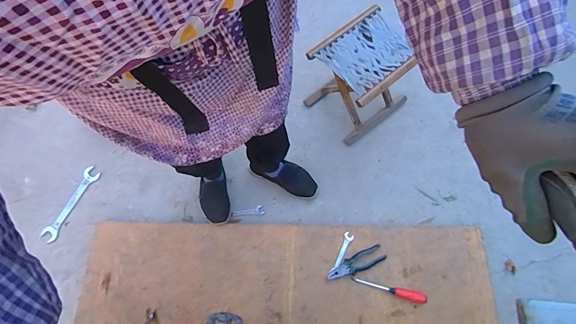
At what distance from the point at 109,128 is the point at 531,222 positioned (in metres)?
0.640

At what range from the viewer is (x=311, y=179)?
114.7cm

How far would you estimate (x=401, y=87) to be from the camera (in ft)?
4.015

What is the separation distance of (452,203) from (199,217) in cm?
85.7

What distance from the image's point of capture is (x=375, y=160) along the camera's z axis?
1189mm

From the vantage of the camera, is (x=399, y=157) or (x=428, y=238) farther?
(x=399, y=157)

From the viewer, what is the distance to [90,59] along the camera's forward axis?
180mm

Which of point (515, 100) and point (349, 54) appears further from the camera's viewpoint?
point (349, 54)

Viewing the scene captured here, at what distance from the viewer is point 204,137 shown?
66.2 cm

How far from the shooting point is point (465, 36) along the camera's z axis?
0.244 meters

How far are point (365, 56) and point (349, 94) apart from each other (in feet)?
0.486

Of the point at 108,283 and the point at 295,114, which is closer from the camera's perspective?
the point at 108,283

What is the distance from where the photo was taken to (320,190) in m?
1.157

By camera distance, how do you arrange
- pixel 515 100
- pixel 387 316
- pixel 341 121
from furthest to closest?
pixel 341 121
pixel 387 316
pixel 515 100

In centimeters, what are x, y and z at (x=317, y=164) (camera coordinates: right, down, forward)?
(10.6, 0.8, 119.4)

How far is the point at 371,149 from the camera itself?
1205 millimetres

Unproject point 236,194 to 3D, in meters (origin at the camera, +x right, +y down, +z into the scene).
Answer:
(-0.182, 0.115, 1.165)

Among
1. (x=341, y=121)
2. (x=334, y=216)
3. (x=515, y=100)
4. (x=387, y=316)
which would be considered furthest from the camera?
(x=341, y=121)

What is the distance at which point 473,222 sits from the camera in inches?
42.79

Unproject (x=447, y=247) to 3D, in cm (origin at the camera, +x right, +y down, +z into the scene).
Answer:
(50.2, 26.9, 104.1)

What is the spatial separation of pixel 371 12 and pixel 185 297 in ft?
3.514

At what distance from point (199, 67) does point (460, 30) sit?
0.253m

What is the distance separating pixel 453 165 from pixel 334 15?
32.06 inches
